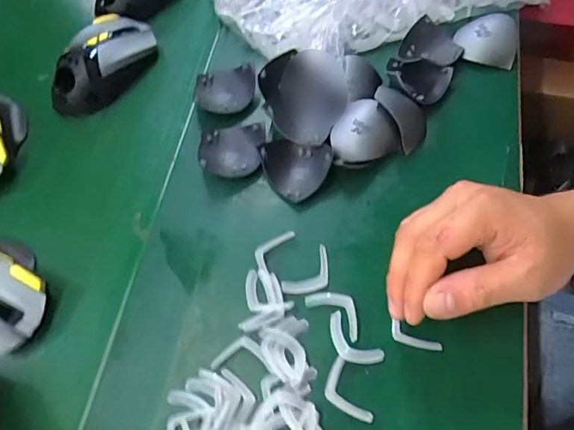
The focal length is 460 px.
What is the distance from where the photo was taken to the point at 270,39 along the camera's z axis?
44.7 cm

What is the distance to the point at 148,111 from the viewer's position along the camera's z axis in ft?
1.561

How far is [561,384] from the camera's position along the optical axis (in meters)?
0.414

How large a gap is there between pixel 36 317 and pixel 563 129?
82.6 cm

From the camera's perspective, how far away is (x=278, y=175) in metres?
0.397

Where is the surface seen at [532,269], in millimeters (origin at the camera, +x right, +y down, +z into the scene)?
(150, 34, 272)

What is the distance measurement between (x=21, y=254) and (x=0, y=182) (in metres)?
0.085

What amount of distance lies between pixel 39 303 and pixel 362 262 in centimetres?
25.1

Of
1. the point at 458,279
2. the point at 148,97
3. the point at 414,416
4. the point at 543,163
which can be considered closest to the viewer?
the point at 458,279

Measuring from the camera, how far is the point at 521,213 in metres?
0.280

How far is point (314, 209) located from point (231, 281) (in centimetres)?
8.9

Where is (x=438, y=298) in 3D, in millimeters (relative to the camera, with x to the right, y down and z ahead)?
(92, 51, 272)

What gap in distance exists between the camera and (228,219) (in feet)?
1.289

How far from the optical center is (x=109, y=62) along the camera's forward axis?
0.452 metres

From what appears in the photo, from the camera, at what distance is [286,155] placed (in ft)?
1.320

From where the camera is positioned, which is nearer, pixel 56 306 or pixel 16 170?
pixel 56 306

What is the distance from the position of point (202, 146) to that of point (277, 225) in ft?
0.326

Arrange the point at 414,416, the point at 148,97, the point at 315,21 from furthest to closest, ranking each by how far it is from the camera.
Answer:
the point at 148,97 → the point at 315,21 → the point at 414,416

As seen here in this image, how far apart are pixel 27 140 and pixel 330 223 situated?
0.304 meters

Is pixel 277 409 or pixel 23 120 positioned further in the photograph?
pixel 23 120

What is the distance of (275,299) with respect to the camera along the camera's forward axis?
349mm

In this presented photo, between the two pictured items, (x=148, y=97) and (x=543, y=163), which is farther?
(x=543, y=163)

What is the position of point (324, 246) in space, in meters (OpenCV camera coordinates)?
(0.030, 0.025, 0.368)
